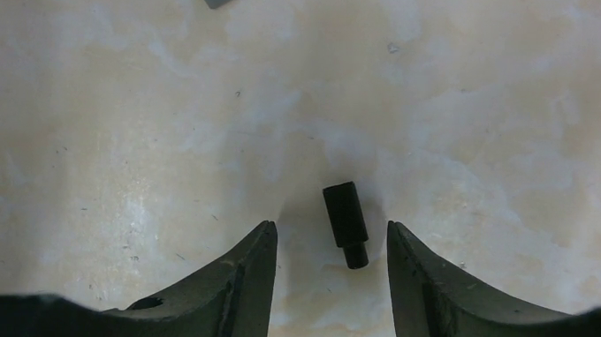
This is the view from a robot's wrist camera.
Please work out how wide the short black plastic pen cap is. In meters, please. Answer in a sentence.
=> It's about 0.013 m across.
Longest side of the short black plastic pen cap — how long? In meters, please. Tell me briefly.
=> 0.036 m.
